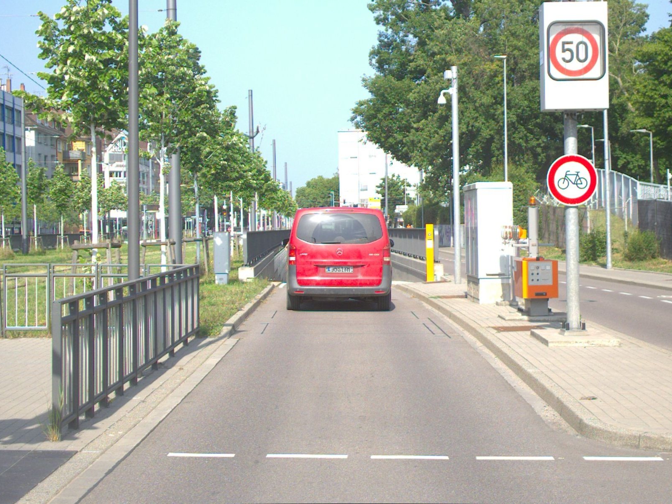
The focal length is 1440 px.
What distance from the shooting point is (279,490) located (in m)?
8.16

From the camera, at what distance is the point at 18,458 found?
9047 millimetres

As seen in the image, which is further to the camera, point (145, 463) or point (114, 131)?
point (114, 131)

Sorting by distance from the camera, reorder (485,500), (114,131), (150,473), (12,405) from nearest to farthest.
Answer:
(485,500) → (150,473) → (12,405) → (114,131)

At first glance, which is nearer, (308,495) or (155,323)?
(308,495)

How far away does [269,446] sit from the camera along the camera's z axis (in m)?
9.86

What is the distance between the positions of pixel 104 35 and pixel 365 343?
665 cm

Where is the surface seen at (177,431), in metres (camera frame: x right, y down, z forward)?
(-1.15, 1.30, 10.44)

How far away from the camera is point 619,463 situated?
924 centimetres

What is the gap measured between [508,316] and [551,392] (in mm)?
9056

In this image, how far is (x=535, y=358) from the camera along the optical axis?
15121mm

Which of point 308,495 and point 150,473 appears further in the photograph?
point 150,473

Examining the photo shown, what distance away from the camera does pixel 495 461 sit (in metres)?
9.29

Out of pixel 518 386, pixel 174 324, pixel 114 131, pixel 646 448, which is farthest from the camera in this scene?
pixel 114 131

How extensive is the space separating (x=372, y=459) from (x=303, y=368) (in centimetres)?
571

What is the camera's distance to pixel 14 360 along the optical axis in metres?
15.4

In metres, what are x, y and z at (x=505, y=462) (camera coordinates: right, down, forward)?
(1.09, 1.35, 9.25)

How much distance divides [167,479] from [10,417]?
3.00m

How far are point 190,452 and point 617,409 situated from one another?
137 inches

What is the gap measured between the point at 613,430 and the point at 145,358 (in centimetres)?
476

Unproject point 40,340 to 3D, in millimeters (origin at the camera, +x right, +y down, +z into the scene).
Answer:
(-3711, 1105, 18147)

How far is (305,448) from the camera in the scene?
985 cm

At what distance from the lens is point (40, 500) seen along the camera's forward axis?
25.6ft
